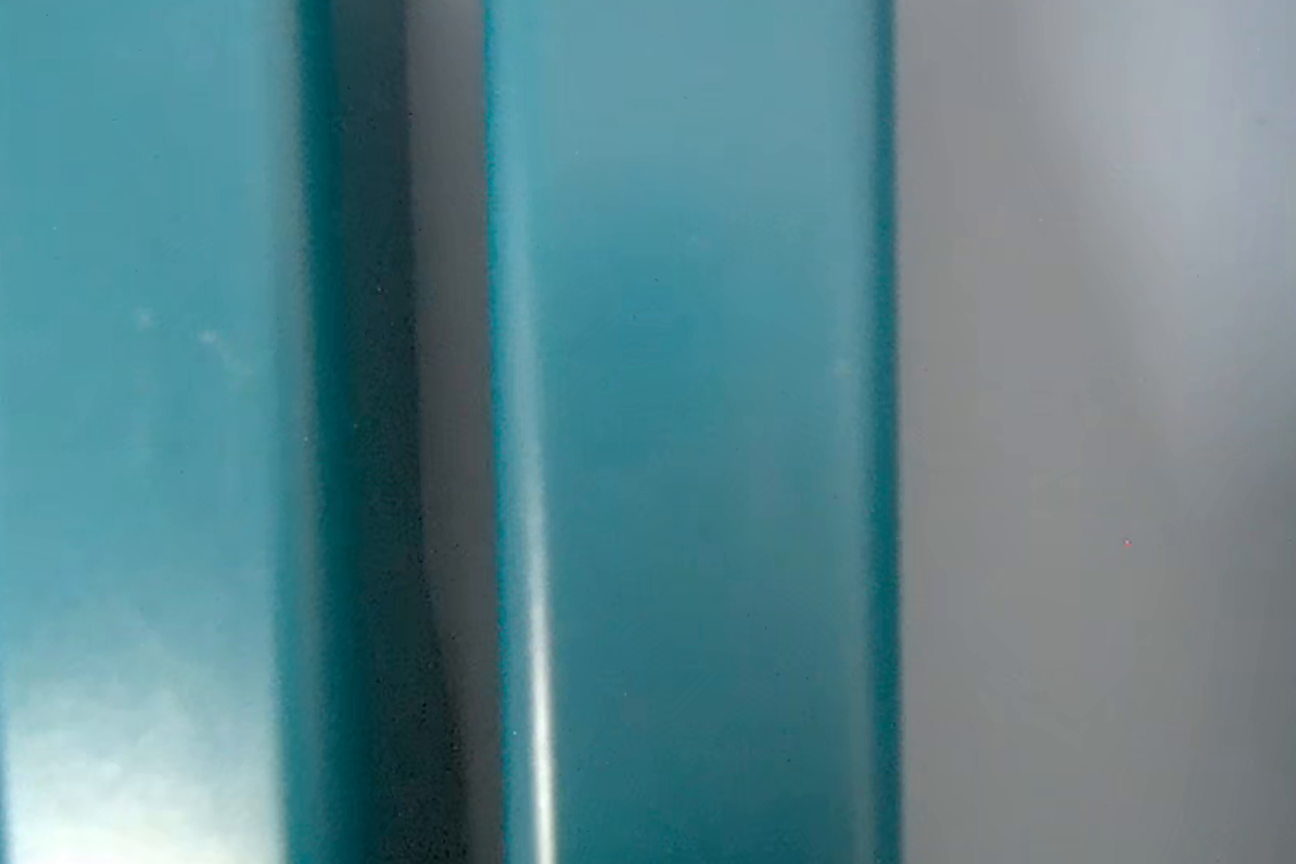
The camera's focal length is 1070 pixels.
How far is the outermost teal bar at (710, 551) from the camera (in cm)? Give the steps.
Actual size ≈ 2.6 cm
Endpoints: (501, 554), (895, 549)
Size in pixels = √((895 − 501)² + (554 − 549)²) = 394 px
Depth = focal length × actual size ÷ size in pixels = 1070 × 2.6 ÷ 394 = 7.1 cm
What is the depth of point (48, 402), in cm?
7.7
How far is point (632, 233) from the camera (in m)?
0.070
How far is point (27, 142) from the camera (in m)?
0.078
